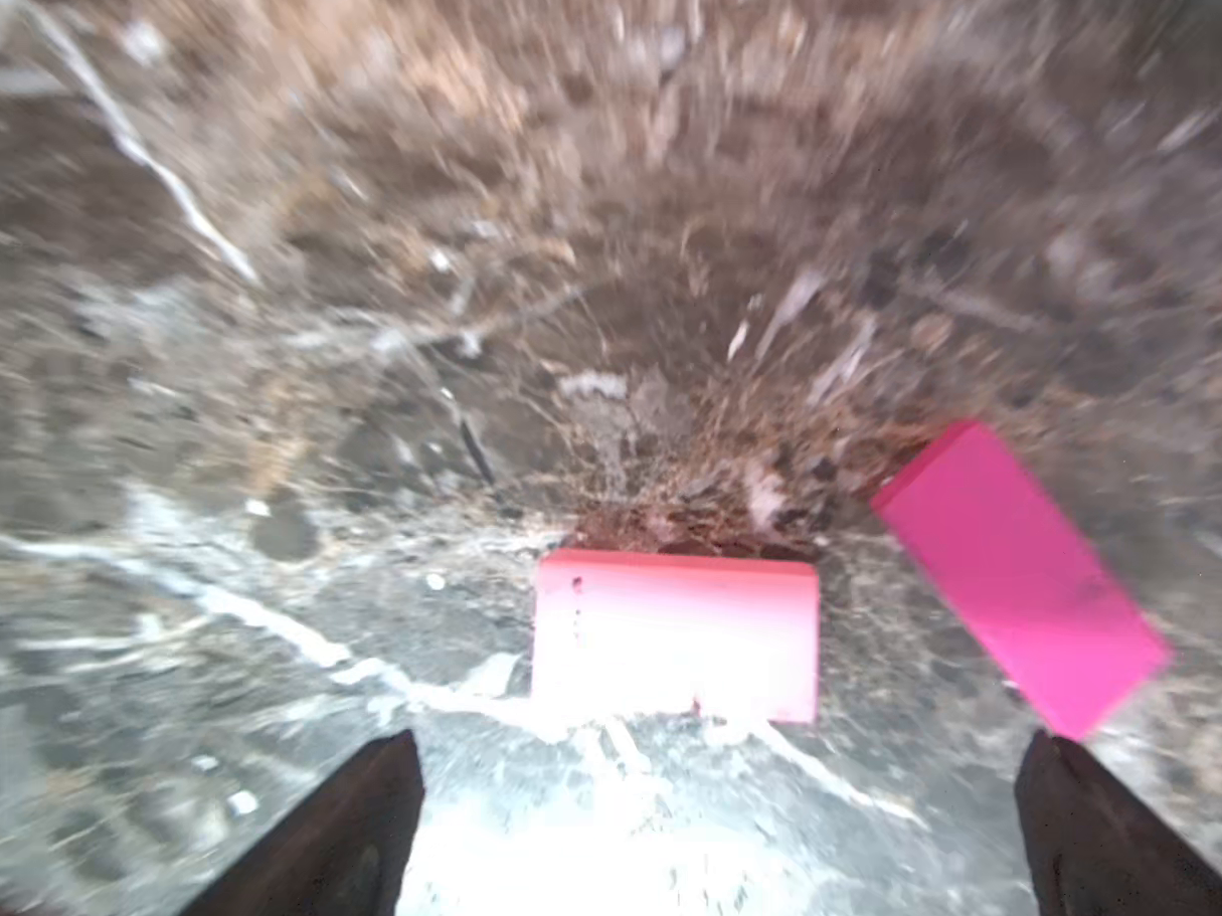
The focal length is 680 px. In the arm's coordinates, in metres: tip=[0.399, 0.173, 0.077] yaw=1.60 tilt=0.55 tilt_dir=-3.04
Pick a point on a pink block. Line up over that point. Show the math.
Pink block: at (676, 635)
Where the gripper would land: (726, 663)
Offset right in the picture ≈ -0.011 m
Offset up in the picture ≈ 0.005 m
Picture right, in the arm's axes = (cos(yaw), sin(yaw)) = (cos(1.60), sin(1.60)) = (-0.029, 1.000)
Picture up, in the arm's axes = (-sin(yaw), cos(yaw)) = (-1.000, -0.029)
Move = offset right × picture right + offset up × picture up = -0.011 × (-0.029, 1.000) + 0.005 × (-1.000, -0.029) = (-0.005, -0.011) m
Target = tip + move = (0.399, 0.173) + (-0.005, -0.011) = (0.394, 0.162) m
Length of the move = √((-0.005)² + (-0.011)²) = 0.012 m
Lined up to begin with (within 0.02 m)? 0.012 < 0.02, so yes
